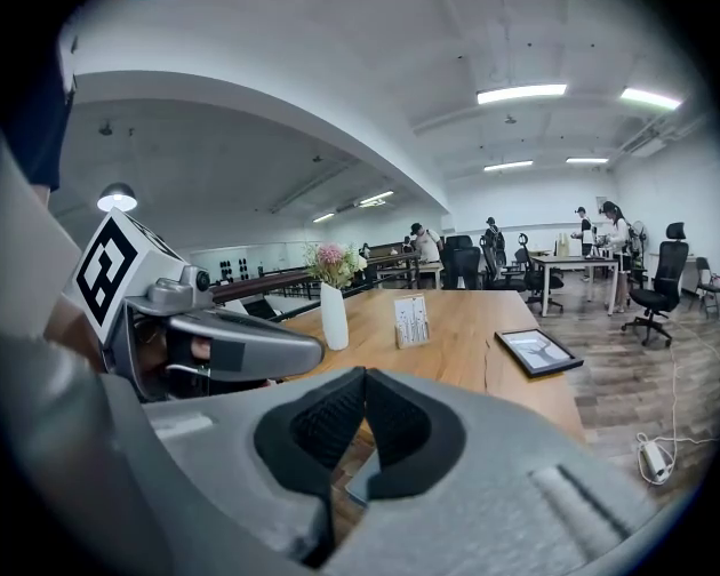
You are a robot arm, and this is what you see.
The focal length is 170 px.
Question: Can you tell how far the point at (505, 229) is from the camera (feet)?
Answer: ~12.9 feet.

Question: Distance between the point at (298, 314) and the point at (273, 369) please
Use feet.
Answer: ~3.2 feet.

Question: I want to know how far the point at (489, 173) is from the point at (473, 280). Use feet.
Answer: ~14.4 feet.

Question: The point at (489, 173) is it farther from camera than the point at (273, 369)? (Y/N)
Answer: Y.

